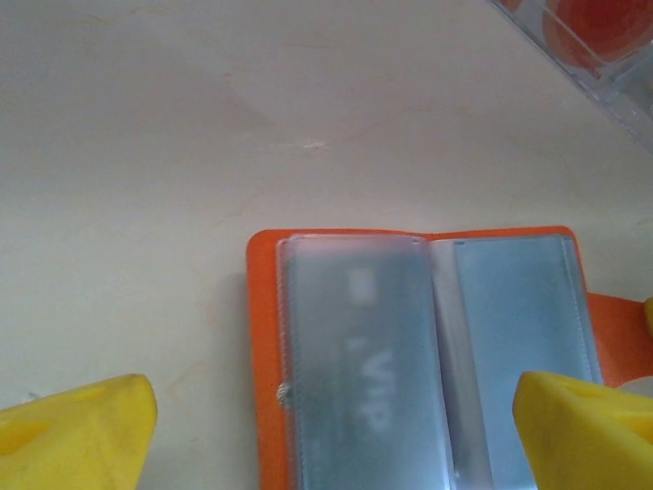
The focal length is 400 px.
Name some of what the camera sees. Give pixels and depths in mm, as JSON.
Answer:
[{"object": "blurred red circle", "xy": [597, 25], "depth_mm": 193}]

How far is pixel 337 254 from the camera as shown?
0.122 m

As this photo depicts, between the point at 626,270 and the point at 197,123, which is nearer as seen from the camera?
the point at 197,123

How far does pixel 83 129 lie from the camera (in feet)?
0.459

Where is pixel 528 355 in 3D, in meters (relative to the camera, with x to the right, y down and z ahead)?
(0.075, 0.041, 0.148)

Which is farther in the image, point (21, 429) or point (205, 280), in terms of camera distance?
point (205, 280)

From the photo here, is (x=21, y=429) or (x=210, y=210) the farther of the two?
(x=210, y=210)

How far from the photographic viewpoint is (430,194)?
17.2cm

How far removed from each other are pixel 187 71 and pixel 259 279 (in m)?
0.091

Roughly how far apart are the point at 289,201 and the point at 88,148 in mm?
73

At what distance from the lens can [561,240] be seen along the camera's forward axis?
164 mm

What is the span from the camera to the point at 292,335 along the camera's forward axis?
11.4 centimetres

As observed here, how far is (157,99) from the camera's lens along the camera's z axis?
149 mm

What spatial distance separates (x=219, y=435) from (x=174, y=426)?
0.048 feet

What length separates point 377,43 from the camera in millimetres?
182

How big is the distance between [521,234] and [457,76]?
0.084 meters

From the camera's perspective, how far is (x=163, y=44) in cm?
15.5

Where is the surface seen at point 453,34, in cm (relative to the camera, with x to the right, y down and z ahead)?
(6.2, -10.3, 19.5)
